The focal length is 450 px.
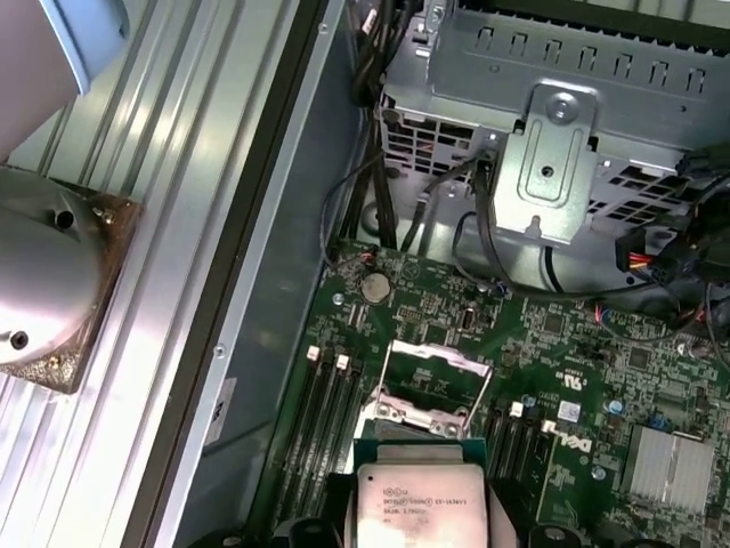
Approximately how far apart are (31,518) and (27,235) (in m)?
0.220

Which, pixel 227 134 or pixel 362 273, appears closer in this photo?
pixel 362 273

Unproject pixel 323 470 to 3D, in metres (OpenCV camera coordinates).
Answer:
(-0.028, 0.128, 0.302)

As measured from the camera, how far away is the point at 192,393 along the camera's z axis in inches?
6.61

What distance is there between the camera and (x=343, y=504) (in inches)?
4.76

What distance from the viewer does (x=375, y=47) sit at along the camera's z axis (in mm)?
239

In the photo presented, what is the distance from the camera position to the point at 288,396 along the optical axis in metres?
0.311

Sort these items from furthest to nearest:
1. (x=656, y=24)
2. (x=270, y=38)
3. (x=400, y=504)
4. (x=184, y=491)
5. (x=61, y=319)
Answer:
(x=270, y=38)
(x=61, y=319)
(x=656, y=24)
(x=184, y=491)
(x=400, y=504)

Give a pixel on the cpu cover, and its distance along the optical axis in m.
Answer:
(429,385), 0.306 m

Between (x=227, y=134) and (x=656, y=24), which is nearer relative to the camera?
(x=656, y=24)

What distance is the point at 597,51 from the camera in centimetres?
24.4

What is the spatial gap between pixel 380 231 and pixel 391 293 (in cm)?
5.0

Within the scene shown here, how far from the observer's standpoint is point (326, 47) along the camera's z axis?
0.185 metres

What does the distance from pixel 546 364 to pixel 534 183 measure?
0.130 metres

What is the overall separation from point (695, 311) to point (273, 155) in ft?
0.924

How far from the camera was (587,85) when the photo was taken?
0.242 meters

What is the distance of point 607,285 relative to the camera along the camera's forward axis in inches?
12.53

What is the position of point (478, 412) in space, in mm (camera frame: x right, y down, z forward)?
(76, 88, 300)
